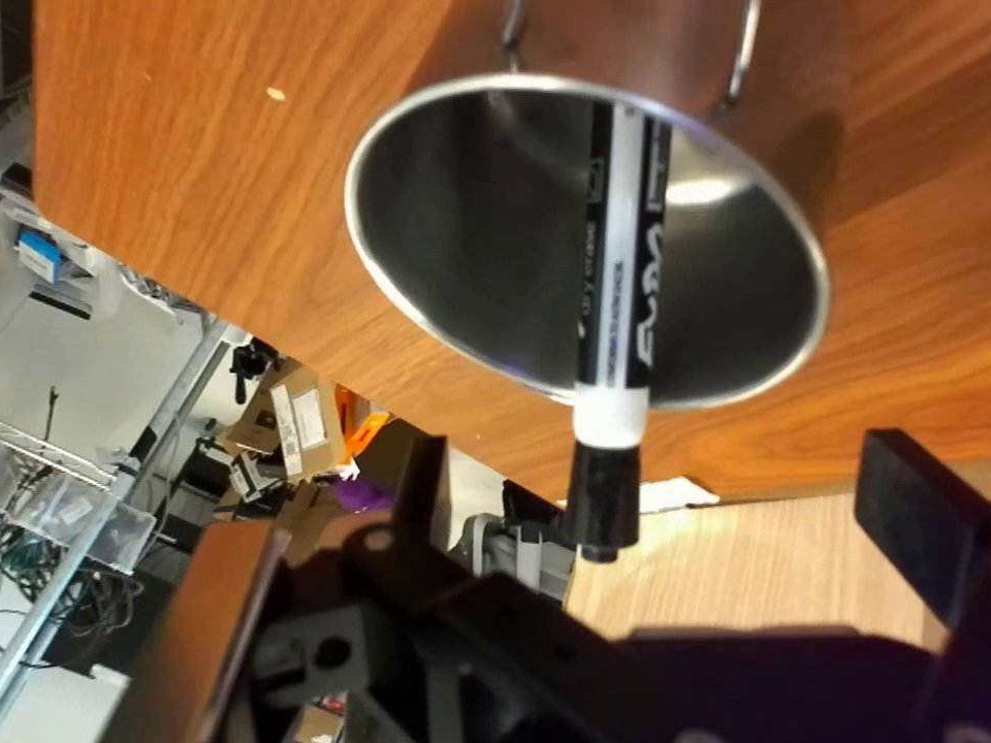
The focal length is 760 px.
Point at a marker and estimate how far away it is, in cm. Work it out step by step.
Position in the image: (629, 135)
Endpoints: (578, 331), (653, 336)
Span in pixels = sqrt((653 - 578)^2 + (336 - 331)^2) = 75 px
Actual span: about 1.7 cm
Depth = focal length * actual span / span in pixels = 760 * 1.7 / 75 = 17.2 cm
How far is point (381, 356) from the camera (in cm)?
37.4
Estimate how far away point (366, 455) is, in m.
2.24
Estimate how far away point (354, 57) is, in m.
0.21
